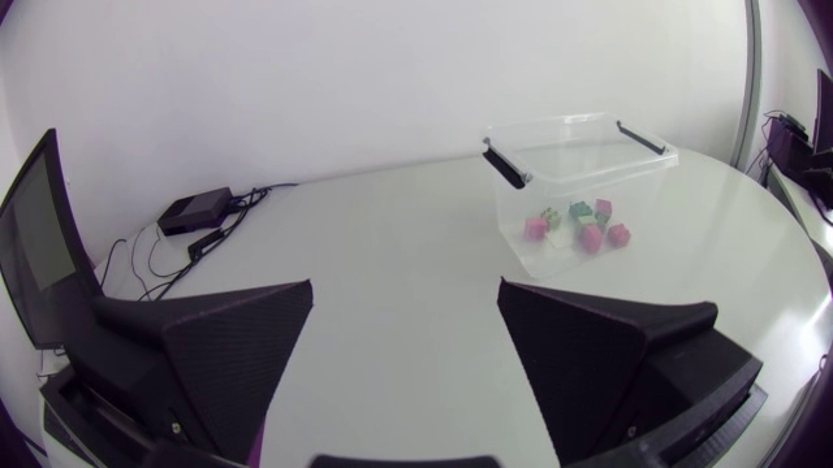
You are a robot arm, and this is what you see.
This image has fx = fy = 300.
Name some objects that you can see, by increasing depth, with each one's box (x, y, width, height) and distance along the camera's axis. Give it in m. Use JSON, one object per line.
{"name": "green cube", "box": [569, 202, 23, 18], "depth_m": 0.311}
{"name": "green cube", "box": [540, 208, 21, 23], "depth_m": 0.317}
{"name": "pink cube", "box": [525, 217, 23, 23], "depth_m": 0.353}
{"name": "pink cube", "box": [580, 224, 23, 30], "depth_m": 0.357}
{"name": "pink cube", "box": [608, 224, 23, 23], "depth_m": 0.375}
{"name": "clear plastic bin", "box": [484, 113, 194, 165], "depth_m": 0.455}

